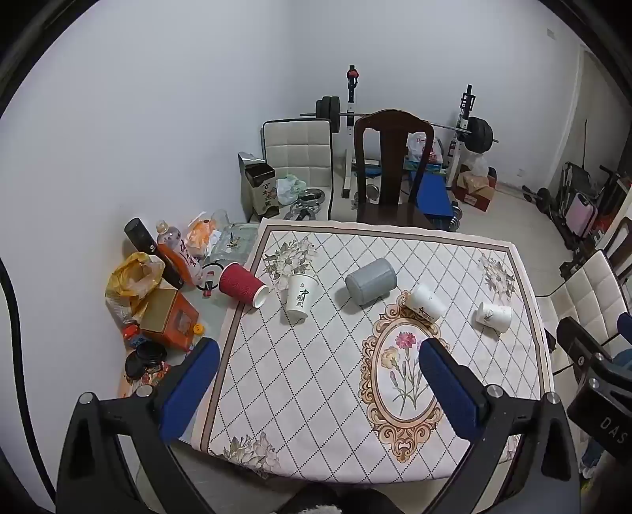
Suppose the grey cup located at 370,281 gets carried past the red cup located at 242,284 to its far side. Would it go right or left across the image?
left
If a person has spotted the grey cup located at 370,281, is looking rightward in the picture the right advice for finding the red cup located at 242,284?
no
